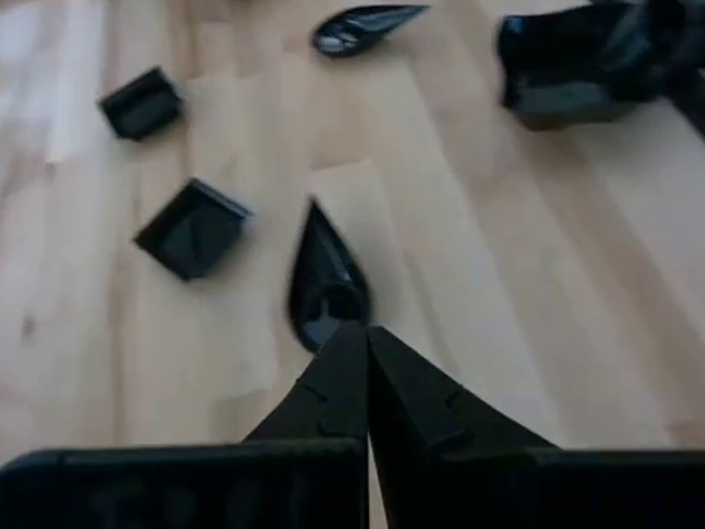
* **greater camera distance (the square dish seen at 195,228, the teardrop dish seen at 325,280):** square dish
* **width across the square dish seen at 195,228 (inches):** 2.4
